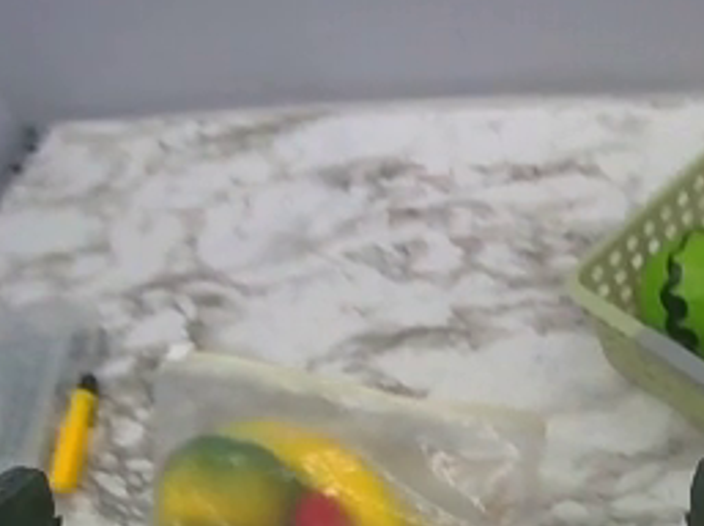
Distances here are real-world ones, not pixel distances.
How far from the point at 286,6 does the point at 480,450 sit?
1.423ft

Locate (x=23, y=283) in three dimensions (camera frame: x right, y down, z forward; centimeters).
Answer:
(-28.6, 1.9, 95.5)

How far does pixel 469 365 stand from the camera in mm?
712

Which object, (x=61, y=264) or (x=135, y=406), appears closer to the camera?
(x=135, y=406)

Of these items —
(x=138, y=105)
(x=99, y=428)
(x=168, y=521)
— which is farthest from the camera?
(x=138, y=105)

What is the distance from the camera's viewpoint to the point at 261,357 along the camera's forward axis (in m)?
0.788

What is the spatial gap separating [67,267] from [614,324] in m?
0.534

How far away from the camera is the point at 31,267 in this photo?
0.966 m

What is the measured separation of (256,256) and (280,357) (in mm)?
114

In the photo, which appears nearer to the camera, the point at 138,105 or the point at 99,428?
the point at 99,428

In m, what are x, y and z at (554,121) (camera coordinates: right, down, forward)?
(0.160, -0.110, 0.848)

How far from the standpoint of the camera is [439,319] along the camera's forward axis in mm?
751

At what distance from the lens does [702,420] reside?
1.996 ft

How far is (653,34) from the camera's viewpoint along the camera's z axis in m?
0.799

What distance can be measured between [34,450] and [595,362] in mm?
399

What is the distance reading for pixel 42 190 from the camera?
41.14 inches

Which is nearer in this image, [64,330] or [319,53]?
[64,330]

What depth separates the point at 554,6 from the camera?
0.811m

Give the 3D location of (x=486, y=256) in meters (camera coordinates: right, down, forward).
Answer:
(0.097, -0.004, 0.776)

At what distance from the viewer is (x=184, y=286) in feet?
2.866

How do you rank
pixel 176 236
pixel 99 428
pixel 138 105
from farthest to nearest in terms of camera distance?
1. pixel 138 105
2. pixel 176 236
3. pixel 99 428

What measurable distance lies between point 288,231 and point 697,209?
339mm

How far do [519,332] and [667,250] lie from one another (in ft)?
0.445
